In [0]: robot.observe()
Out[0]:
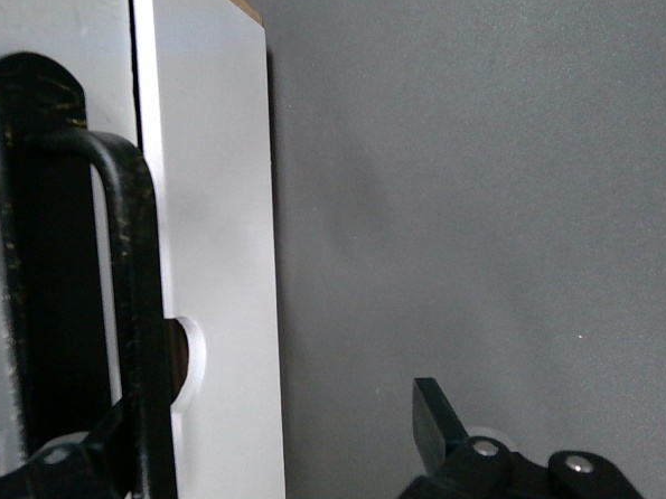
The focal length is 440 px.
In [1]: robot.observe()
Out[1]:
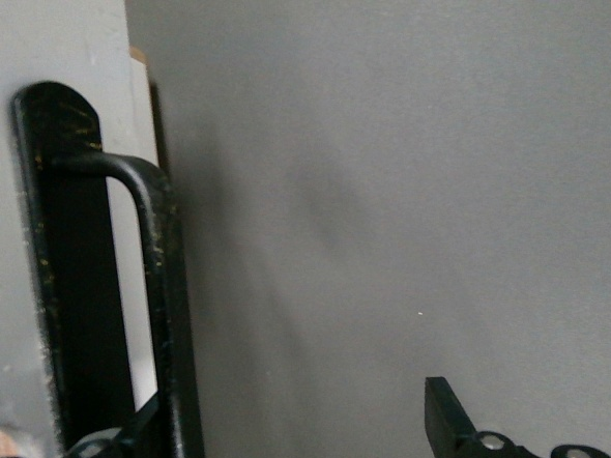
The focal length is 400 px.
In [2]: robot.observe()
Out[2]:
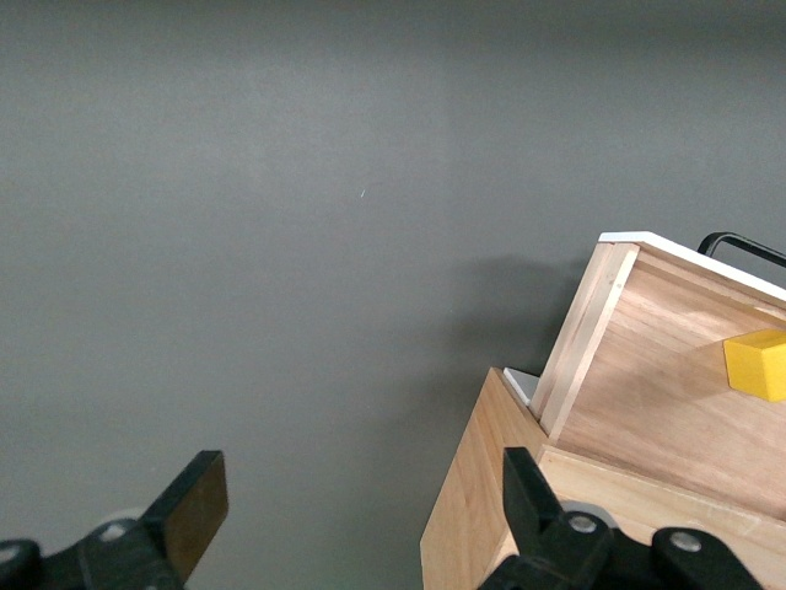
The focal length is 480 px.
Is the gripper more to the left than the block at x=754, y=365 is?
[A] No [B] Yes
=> [B] Yes
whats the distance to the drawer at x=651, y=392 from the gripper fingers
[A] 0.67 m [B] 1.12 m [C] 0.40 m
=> [C] 0.40 m
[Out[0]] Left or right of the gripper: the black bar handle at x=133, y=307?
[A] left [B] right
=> [A] left
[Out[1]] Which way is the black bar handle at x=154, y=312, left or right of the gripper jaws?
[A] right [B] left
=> [B] left
